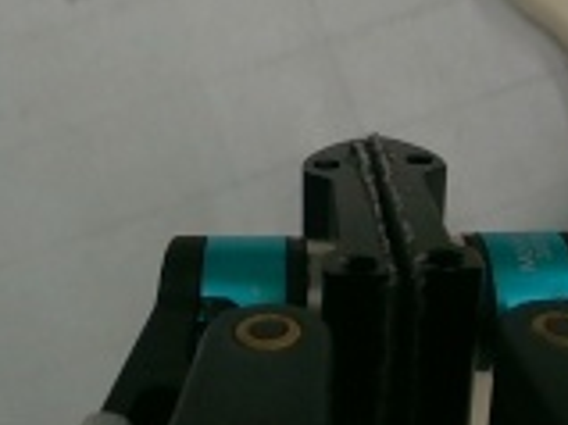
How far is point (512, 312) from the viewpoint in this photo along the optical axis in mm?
69

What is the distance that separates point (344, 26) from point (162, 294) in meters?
0.080

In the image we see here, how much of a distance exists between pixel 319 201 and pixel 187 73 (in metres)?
0.059

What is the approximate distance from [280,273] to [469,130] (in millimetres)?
72

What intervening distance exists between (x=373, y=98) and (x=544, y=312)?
0.075 meters

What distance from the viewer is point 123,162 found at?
0.449 ft

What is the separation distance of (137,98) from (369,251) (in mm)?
77

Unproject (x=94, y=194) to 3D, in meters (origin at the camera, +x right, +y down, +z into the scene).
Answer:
(-0.033, -0.003, 0.136)

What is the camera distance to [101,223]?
0.135m

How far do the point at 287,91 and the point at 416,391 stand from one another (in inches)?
2.95

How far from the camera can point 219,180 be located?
0.444ft

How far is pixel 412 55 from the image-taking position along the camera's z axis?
13.8cm

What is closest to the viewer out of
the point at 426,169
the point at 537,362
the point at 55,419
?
the point at 537,362

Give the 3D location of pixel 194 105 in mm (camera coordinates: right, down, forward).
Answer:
(-16, -19, 138)

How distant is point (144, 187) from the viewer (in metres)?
0.136

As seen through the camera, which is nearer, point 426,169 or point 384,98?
point 426,169

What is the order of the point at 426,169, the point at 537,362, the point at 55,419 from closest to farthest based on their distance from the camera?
the point at 537,362
the point at 426,169
the point at 55,419

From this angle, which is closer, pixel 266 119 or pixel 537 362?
pixel 537 362

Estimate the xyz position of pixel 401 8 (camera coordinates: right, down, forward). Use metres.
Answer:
(0.021, -0.037, 0.140)

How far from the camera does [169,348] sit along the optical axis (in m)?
0.071

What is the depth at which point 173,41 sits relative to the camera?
0.461 feet

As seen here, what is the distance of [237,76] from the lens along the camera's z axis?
0.139 m

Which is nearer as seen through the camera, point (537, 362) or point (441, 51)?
point (537, 362)
